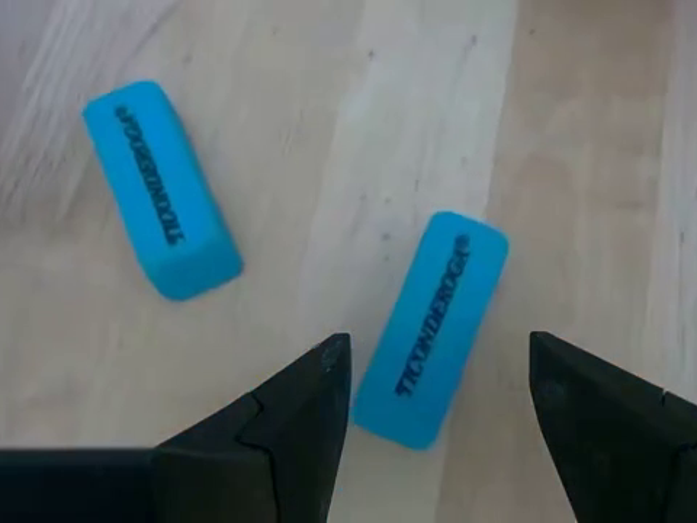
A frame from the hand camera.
From where this photo was taken, how far away is point <421, 100>? Answer in a sentence.
The photo places point <421, 100> at a depth of 133 millimetres.
I'd like the distance from the camera to point <469, 301>. Answer in a sentence.
By my estimate, point <469, 301> is 110 millimetres from the camera.
what is distance of point <665, 215> to the camera
Answer in a sentence.
Point <665, 215> lies at roughly 120 millimetres from the camera.
Measure point <617, 98> to point <5, 390>, straight line. Answer in a sentence.
In the real scene, point <617, 98> and point <5, 390> are separated by 180 millimetres, point to point.
Judging from the image, how far is point <195, 237> from point <580, 247>? Answer in a sentence.
Point <195, 237> and point <580, 247> are 98 millimetres apart.
